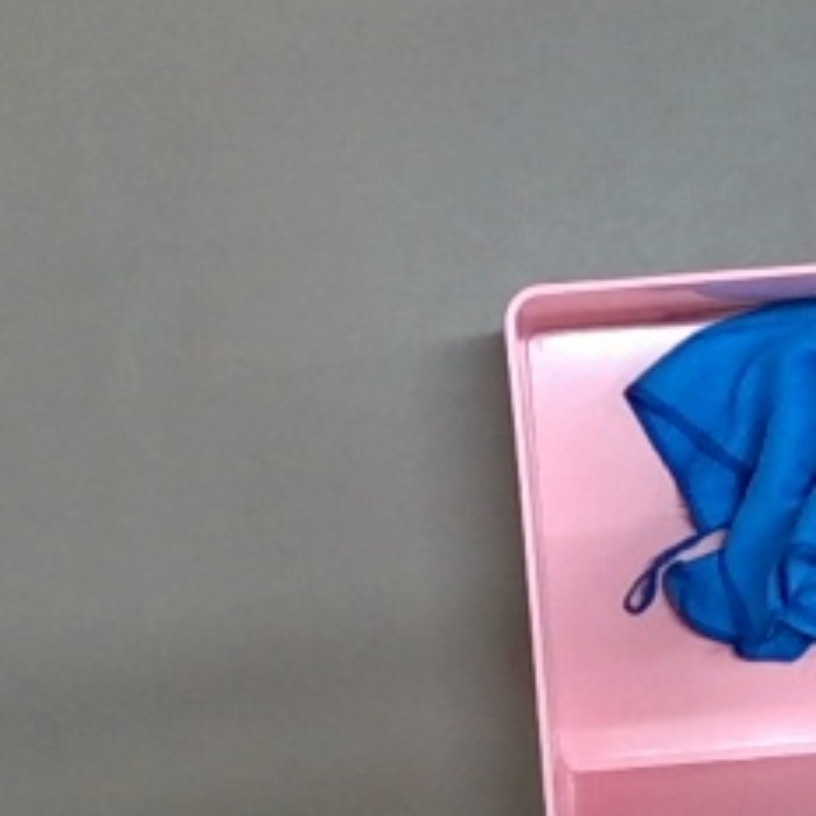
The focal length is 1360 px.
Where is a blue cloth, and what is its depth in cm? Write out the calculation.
Pixel: (786, 443)
Edges: (775, 306), (775, 660)
Span in pixels = 660 - 306 = 354 px
Real span ~ 16.3 cm
Distance = focal length * real span / span in pixels = 1360 * 16.3 / 354 = 62.6 cm
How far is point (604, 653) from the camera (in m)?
0.66
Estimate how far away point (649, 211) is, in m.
0.64
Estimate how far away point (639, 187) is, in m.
0.64
